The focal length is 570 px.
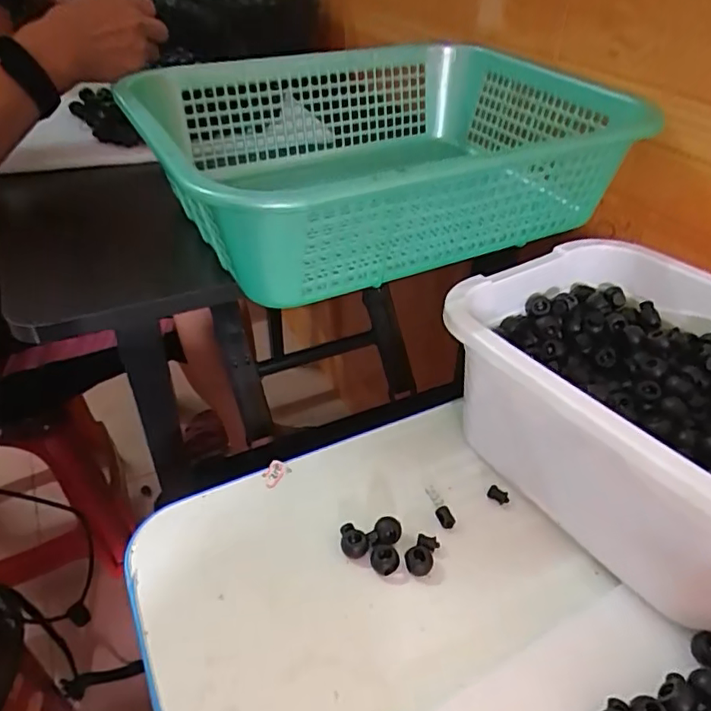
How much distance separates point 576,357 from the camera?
1.364 ft

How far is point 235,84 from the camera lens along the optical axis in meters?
0.532

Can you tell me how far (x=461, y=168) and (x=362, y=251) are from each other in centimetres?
8.3

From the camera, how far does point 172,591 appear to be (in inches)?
13.58

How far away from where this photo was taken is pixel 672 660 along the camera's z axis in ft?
1.001

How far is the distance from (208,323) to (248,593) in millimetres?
524

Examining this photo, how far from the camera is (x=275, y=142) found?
1.925 ft

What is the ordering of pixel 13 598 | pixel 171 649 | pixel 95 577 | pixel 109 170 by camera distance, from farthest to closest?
1. pixel 95 577
2. pixel 13 598
3. pixel 109 170
4. pixel 171 649

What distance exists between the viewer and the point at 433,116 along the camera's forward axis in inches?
25.40

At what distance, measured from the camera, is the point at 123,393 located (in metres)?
1.211

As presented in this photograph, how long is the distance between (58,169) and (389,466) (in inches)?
18.42

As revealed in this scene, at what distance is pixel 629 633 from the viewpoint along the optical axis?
0.317 meters

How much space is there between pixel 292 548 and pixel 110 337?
20.70 inches

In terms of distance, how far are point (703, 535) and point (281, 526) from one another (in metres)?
0.243

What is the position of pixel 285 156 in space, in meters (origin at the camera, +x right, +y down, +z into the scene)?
(-0.073, -0.209, 0.598)

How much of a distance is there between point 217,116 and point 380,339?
0.275 m

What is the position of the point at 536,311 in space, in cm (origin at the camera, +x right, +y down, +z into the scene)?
(13.5, -3.2, 42.4)

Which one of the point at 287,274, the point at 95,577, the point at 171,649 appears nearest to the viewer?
the point at 171,649

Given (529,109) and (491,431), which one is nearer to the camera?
(491,431)

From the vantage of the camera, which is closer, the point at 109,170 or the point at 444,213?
the point at 444,213

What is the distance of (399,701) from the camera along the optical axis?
0.968ft

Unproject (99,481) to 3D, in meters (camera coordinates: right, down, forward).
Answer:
(-0.468, 0.231, 1.041)

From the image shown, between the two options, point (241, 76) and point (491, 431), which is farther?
point (241, 76)
